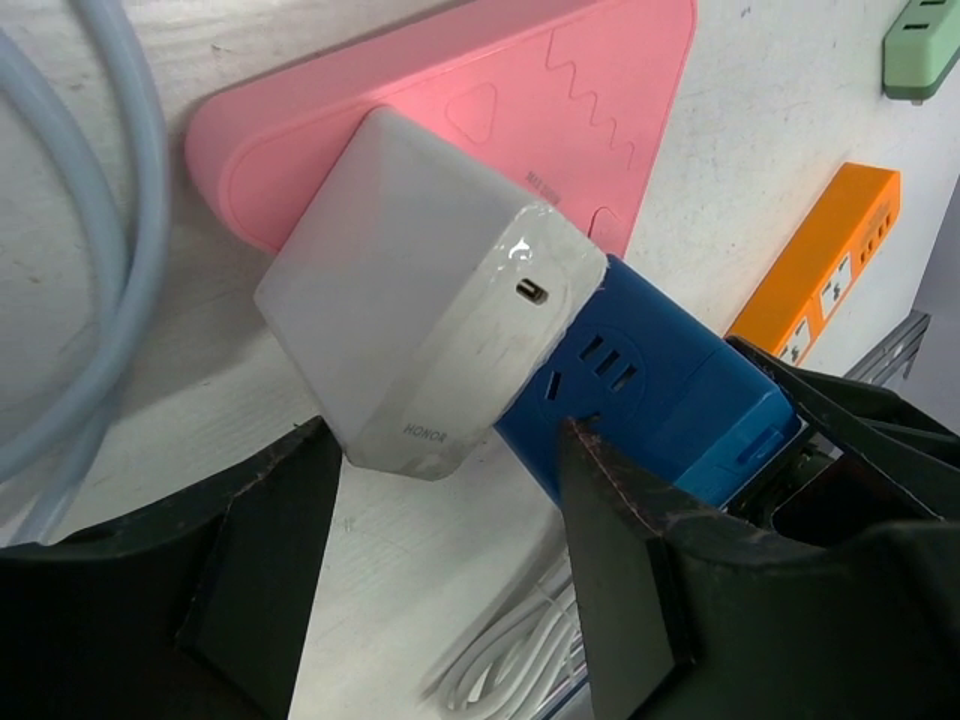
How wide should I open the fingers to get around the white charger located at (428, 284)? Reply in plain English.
It measures about 6.2cm.
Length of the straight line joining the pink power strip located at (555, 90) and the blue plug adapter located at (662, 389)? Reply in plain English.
7.9cm
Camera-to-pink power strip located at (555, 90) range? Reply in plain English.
Roughly 14.7cm.
